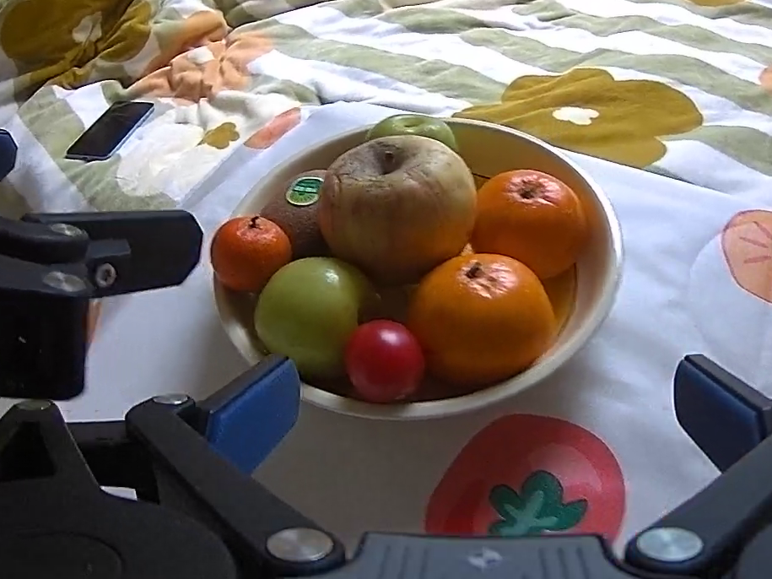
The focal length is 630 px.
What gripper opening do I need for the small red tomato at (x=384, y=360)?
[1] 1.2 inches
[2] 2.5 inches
[1]
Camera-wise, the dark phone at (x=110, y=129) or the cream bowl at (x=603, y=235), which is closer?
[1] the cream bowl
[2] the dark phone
[1]
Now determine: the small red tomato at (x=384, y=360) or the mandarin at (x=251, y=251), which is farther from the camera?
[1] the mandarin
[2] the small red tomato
[1]
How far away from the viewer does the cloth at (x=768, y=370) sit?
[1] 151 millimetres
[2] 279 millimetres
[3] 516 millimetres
[2]
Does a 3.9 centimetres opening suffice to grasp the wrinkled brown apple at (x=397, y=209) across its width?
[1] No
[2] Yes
[1]
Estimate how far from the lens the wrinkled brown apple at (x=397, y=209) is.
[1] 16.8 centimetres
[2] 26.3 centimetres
[2]
